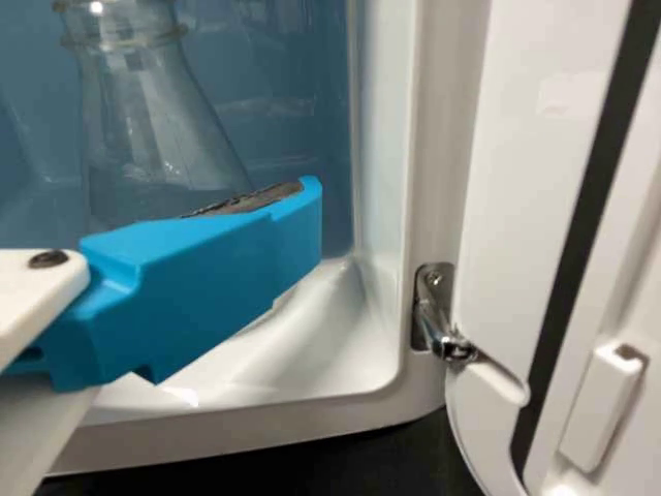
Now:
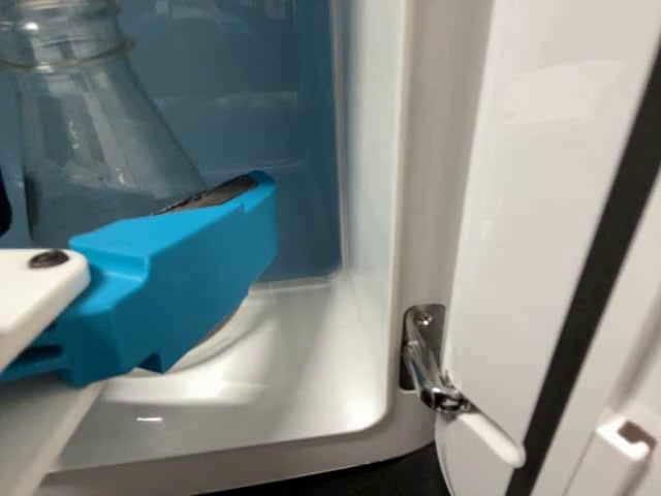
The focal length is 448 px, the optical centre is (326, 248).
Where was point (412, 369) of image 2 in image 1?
[423, 325]
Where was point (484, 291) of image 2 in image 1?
[489, 238]
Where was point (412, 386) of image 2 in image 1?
[424, 347]
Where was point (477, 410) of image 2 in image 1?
[485, 358]
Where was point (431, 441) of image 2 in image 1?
[442, 404]
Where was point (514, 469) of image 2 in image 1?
[521, 408]
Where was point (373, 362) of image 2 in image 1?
[386, 326]
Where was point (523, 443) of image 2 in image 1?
[527, 380]
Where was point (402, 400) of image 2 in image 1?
[414, 361]
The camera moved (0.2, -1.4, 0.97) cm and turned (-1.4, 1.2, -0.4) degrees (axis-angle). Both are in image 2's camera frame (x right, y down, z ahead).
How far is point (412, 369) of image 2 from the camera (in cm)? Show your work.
Match in image 1: (423, 325)
Lens distortion: small
Corrected for the turn = (423, 325) rotated by (1.4, -1.2, 0.4) degrees = (412, 314)
Shift in y = 314 - 369 = -55 px
Pixels from centre = 314 - 248 = 66 px
Depth = (focal length · move down - pixels from centre · move ahead) / shift = (448 · (-1.4) - 66 · 0.97) / (-55) = (-627.2 - 64.02) / (-55) = -691.22 / (-55) = 12.6 cm
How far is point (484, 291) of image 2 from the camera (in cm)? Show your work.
Match in image 1: (489, 238)
Lens distortion: small
Corrected for the turn = (489, 238) rotated by (1.4, -1.2, 0.4) degrees = (479, 228)
Shift in y = 228 - 291 = -63 px
Pixels from centre = 228 - 248 = -20 px
Depth = (focal length · move down - pixels from centre · move ahead) / shift = (448 · (-1.4) - (-20) · 0.97) / (-63) = (-627.2 - (-19.4)) / (-63) = -607.8 / (-63) = 9.6 cm
